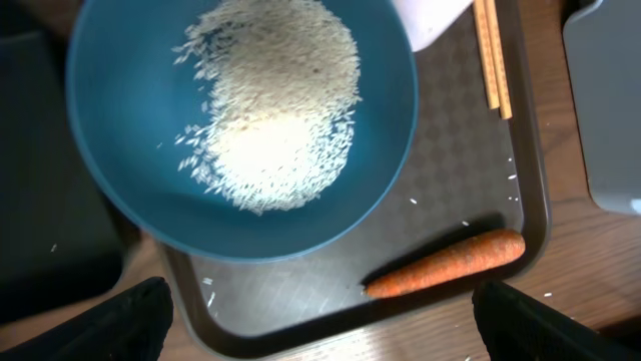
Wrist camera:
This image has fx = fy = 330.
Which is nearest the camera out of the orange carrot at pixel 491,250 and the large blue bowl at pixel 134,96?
the large blue bowl
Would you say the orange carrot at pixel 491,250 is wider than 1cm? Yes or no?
yes
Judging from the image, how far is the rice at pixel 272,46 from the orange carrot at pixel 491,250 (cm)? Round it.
approximately 22cm
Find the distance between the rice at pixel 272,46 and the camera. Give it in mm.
approximately 233mm
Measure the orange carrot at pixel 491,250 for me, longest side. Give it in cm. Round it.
approximately 13cm
